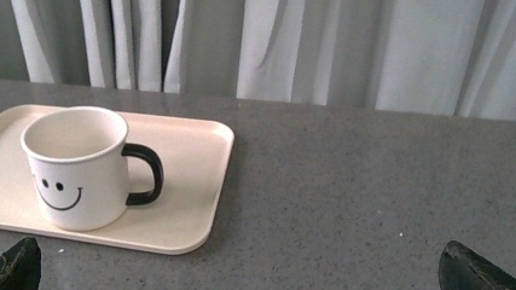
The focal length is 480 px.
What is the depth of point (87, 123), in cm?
47.4
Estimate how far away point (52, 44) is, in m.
0.716
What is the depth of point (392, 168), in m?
0.541
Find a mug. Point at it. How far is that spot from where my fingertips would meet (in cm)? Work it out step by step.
Where the fingertips would meet: at (238, 253), depth ≈ 10.0 cm
Mug: at (75, 146), depth ≈ 48.7 cm
Forward = object depth − fingertip depth = 48.7 − 10.0 = 38.7 cm
Right of the fingertips ≈ -13.5 cm
Down from the fingertips ≈ -2.1 cm
Total distance = √(forward² + right² + down²) = √(38.7² + (-13.5)² + (-2.1)²) = 41.0 cm
